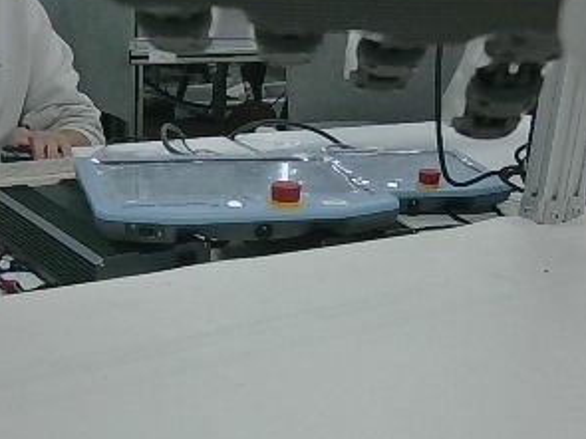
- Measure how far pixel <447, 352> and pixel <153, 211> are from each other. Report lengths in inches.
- The 3D distance between pixel <447, 352> and pixel <153, 211> comes to 13 inches.
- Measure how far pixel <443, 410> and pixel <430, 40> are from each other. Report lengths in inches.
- The 3D distance between pixel <443, 410> and pixel <430, 40> comes to 19 inches.
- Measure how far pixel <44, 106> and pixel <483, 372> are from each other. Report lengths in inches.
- The 3D distance between pixel <44, 106> and pixel <483, 372> comes to 47 inches.
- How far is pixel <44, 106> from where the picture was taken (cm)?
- Pixel <44, 106> lies at roughly 162 centimetres from the camera.
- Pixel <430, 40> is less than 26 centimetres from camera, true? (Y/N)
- Y
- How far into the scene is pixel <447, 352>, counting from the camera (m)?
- The camera is separated from pixel <447, 352> by 0.63 metres.
